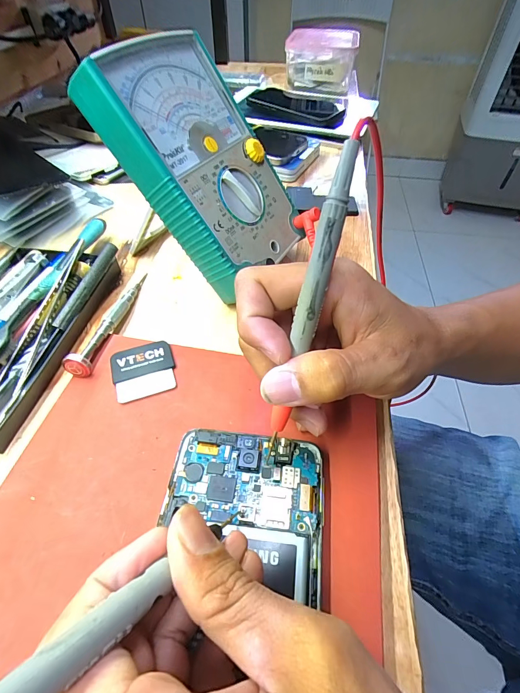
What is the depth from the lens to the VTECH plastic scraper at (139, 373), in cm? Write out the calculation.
Edges: (112, 380), (174, 363)
True size across the line of sight ≈ 4.3 cm
Size in pixels = sqrt((174 - 112)^2 + (380 - 363)^2) = 64 px
Focal length ≈ 350 px
Distance from the camera = focal length * true size / size in pixels = 350 * 4.3 / 64 = 23.5 cm
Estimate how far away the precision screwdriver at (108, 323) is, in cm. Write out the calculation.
Edges: (147, 274), (63, 367)
True size across the line of sight ≈ 9.1 cm
Size in pixels = sqrt((147 - 63)^2 + (367 - 274)^2) = 125 px
Distance from the camera = focal length * true size / size in pixels = 350 * 9.1 / 125 = 25.5 cm
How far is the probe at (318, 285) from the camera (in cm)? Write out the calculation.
Edges: (370, 117), (270, 454)
True size across the line of sight ≈ 15.7 cm
Size in pixels = sqrt((370 - 270)^2 + (454 - 117)^2) = 352 px
Distance from the camera = focal length * true size / size in pixels = 350 * 15.7 / 352 = 15.6 cm
